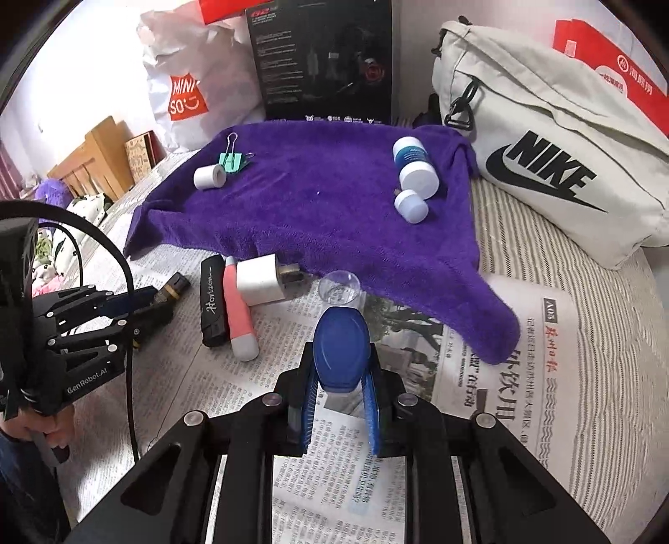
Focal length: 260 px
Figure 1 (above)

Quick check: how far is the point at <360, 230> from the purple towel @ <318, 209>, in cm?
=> Roughly 4.8 centimeters in a straight line.
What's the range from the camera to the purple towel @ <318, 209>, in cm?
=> It's roughly 22.8 centimeters from the lens.
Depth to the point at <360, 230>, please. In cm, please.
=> 21.0 centimeters, roughly.
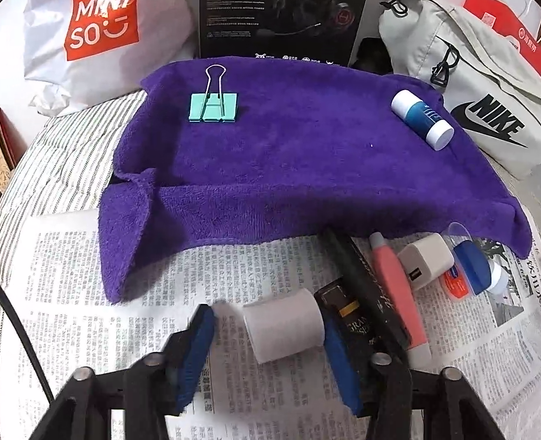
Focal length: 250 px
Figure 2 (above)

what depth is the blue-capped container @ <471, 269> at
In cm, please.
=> 11.7 centimeters or so.
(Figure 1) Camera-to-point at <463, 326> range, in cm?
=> The depth is 14.8 centimeters.
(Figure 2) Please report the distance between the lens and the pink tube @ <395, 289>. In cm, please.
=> That's 12.8 centimeters.
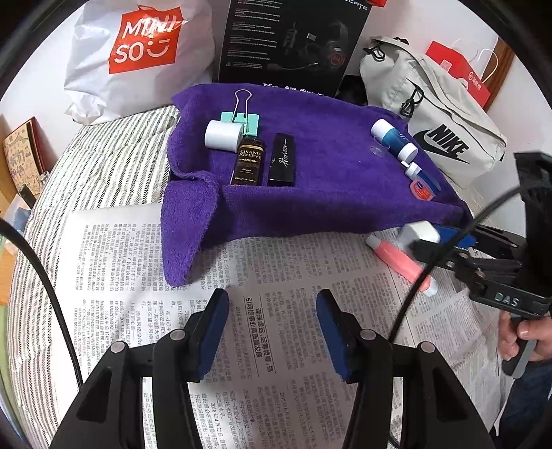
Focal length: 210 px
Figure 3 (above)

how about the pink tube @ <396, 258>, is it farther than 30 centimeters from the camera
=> no
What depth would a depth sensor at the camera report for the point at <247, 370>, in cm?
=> The camera is 10.6 centimeters from the point at <247, 370>.
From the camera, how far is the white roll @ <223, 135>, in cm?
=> Somewhere near 16.9 centimeters.
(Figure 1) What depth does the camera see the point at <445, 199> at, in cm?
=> Somewhere near 22.6 centimeters.
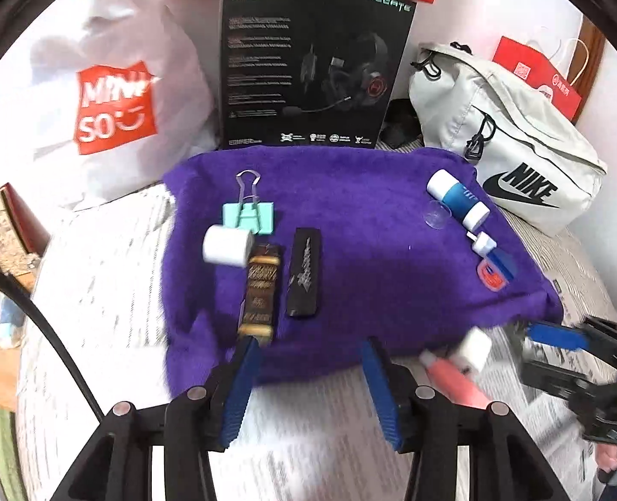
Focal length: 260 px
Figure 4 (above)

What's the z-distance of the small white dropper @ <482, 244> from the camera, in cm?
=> 22.8 centimeters, roughly.
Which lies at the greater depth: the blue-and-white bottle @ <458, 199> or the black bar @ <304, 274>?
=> I'd go with the blue-and-white bottle.
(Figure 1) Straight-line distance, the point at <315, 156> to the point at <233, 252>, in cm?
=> Straight line: 17.1 centimeters.
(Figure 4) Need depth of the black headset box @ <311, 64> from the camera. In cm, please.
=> I'd say 24.2 centimeters.
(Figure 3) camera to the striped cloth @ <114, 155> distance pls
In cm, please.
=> Estimated at 17.1 centimeters.
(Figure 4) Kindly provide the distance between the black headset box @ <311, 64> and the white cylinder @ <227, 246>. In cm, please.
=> About 22.4 centimeters apart.
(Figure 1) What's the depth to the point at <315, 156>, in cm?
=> Looks like 28.9 centimeters.
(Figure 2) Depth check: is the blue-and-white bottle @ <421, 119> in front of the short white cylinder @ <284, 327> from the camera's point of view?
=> no
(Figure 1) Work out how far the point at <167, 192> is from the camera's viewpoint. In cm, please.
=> Close to 24.5 centimeters.
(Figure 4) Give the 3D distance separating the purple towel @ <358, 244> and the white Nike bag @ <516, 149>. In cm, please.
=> 26.8 centimeters
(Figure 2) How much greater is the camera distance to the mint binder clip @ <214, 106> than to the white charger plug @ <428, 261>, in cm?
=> By about 8.3 centimeters.
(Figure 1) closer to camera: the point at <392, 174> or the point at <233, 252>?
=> It looks like the point at <233, 252> is nearer.
